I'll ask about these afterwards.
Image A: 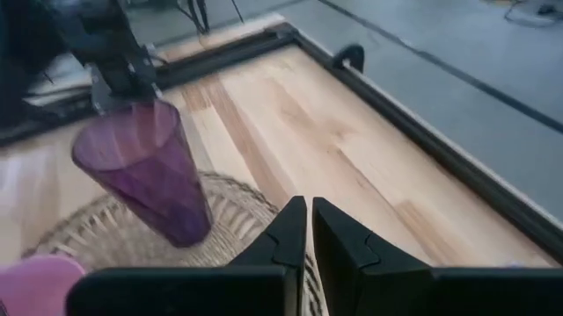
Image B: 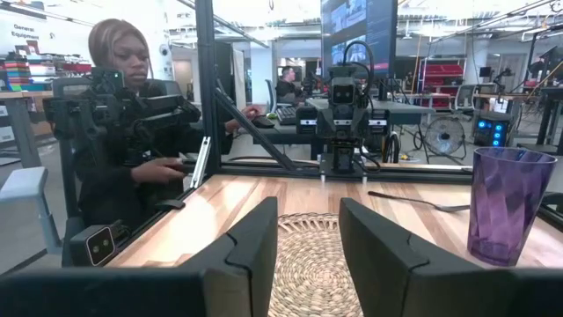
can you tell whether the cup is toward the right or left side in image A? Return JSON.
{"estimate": "left"}
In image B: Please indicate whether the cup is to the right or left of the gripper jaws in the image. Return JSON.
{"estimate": "right"}
